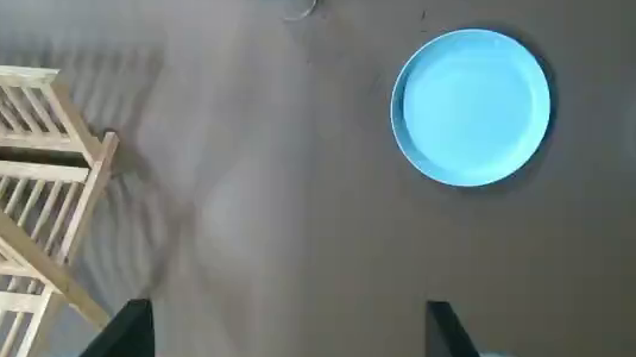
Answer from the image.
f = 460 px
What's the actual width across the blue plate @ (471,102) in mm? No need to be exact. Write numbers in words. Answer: One hundred eighty-eight millimetres.
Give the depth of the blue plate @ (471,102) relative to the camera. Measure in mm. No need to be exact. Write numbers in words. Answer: Five hundred fifty-eight millimetres.
